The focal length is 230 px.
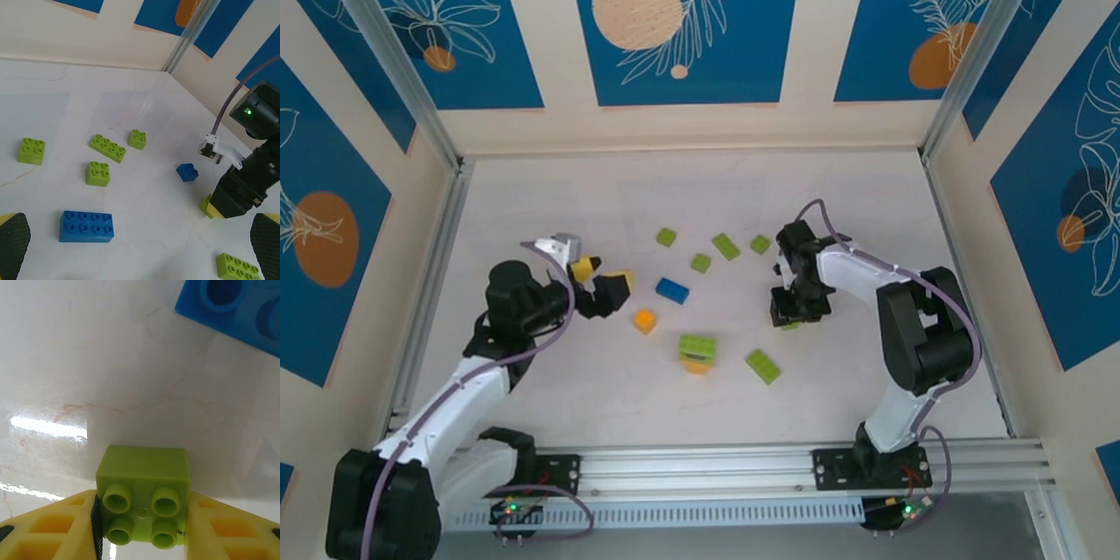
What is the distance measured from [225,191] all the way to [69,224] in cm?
24.0

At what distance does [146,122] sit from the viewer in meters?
0.550

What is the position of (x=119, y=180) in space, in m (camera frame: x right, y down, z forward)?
(-0.034, 0.068, 0.382)

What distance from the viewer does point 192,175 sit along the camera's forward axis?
45.5 cm

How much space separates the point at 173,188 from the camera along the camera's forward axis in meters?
0.432

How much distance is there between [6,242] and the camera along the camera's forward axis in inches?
3.09

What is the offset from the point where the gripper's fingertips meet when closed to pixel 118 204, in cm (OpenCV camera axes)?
(-3.2, 6.4, 25.3)

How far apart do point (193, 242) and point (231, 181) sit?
0.371ft

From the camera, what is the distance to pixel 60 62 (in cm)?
59.1

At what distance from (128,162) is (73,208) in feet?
0.475

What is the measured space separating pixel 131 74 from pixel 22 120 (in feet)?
1.353

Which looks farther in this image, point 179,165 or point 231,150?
point 179,165

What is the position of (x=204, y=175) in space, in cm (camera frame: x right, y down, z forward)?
(14.4, 7.8, 51.1)

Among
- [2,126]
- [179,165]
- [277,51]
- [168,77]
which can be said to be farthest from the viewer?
[168,77]

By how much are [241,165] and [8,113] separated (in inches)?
15.28

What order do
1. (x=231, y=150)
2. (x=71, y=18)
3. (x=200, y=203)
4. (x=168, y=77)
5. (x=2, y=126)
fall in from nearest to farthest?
1. (x=2, y=126)
2. (x=231, y=150)
3. (x=200, y=203)
4. (x=71, y=18)
5. (x=168, y=77)

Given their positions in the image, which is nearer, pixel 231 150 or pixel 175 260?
pixel 175 260

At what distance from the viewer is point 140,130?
51.6 cm

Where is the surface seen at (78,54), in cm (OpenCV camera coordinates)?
(-16.6, -23.0, 61.2)

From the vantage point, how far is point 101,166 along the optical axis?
358 mm

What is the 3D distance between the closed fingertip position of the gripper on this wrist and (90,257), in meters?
0.217

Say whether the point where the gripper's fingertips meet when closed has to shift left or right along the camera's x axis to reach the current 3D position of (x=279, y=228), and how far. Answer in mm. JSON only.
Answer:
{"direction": "right", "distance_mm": 47}

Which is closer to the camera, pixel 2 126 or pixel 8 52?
pixel 2 126

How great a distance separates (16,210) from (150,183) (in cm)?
21.8

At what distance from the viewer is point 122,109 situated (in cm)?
54.3

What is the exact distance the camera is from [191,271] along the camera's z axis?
323 millimetres

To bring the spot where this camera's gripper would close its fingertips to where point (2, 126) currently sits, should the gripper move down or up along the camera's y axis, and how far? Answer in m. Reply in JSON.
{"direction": "up", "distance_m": 0.056}
